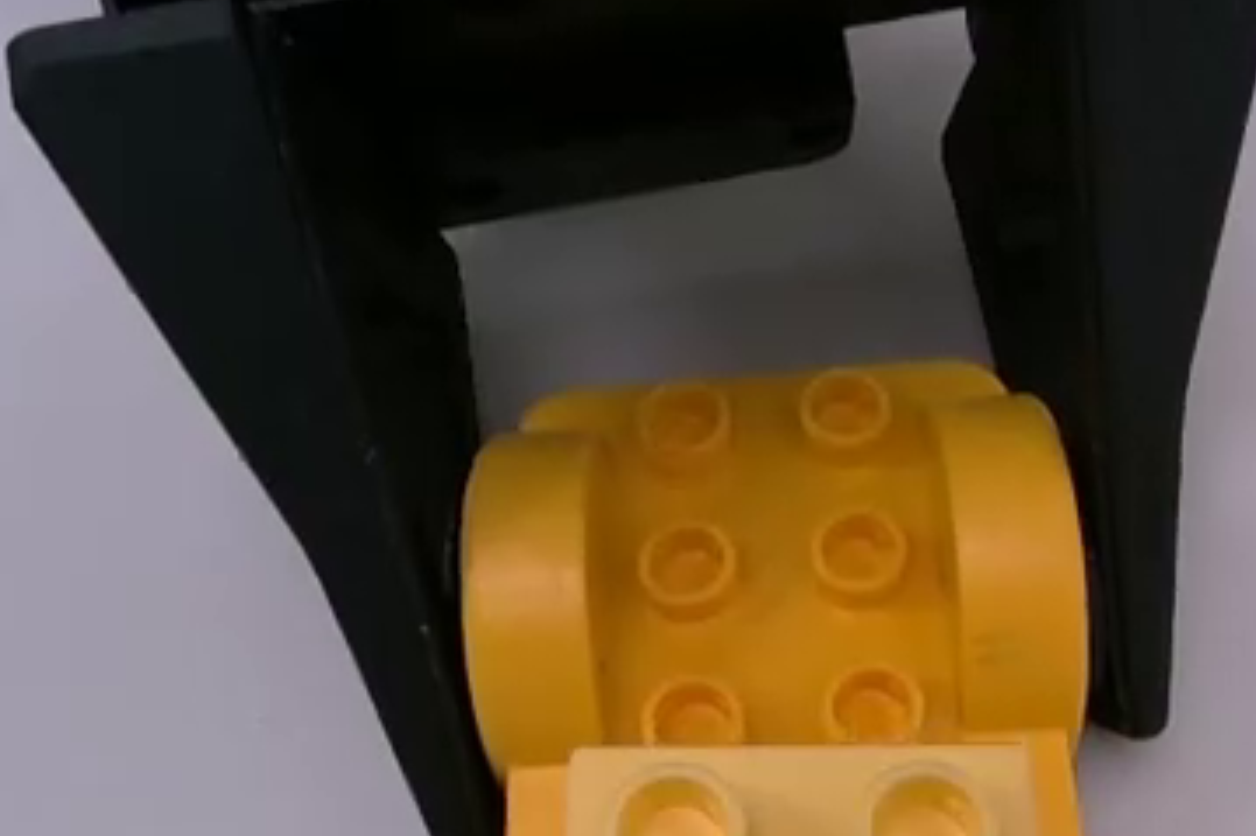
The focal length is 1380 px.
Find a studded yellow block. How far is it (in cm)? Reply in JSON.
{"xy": [785, 557], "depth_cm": 13.0}
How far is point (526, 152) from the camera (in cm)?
14.5
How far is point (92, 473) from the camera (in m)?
0.166
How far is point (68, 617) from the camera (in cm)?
15.7
